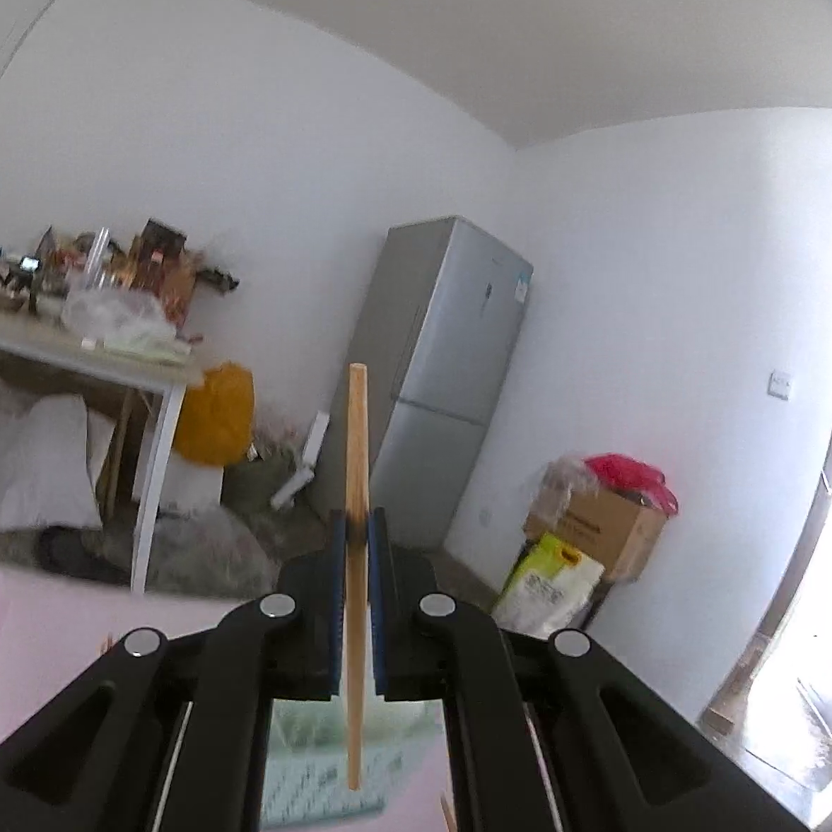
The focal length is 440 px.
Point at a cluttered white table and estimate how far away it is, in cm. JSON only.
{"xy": [14, 330], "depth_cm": 67.9}
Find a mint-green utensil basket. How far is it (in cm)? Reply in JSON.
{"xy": [313, 772], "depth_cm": 22.5}
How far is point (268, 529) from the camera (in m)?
1.923
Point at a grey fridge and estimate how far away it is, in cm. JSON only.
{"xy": [440, 383], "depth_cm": 198.9}
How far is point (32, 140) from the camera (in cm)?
137.4
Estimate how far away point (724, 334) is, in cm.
123.2
